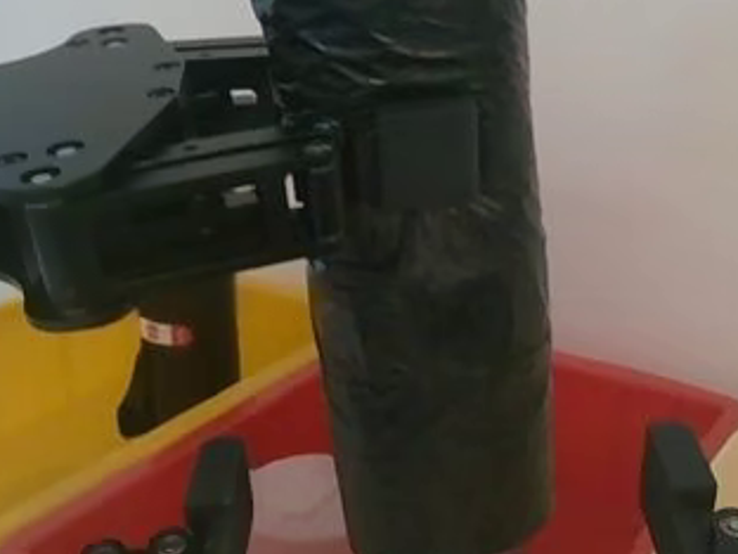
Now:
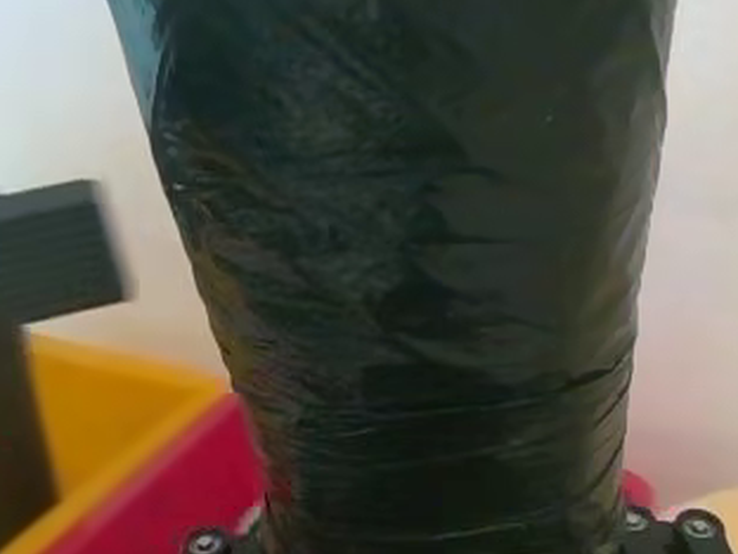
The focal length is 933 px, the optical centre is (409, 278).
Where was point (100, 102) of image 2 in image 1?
hidden
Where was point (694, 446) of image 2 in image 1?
out of view
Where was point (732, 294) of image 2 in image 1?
out of view
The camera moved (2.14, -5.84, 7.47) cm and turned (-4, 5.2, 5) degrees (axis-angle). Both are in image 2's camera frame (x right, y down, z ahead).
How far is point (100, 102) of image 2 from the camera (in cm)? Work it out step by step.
Match in image 1: hidden, so can't triangulate
Depth ≈ 41.8 cm
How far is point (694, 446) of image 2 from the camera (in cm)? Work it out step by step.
Match in image 1: out of view, so can't triangulate
Depth ≈ 34.9 cm
